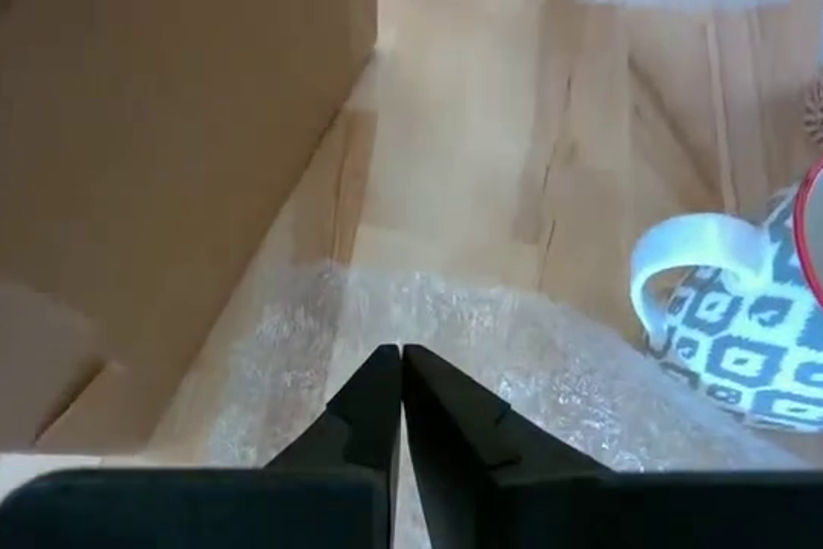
Operator: Sweeping sideways from the photo's centre, which direction gets you to the edge without ever passing the mug at 742,334, right or left?
A. right
B. left
Robot: B.
Operator: Suppose the image were accidentally flipped left-to-right. On which side of centre would the mug at 742,334 then be, left or right?
A. left
B. right
Robot: A.
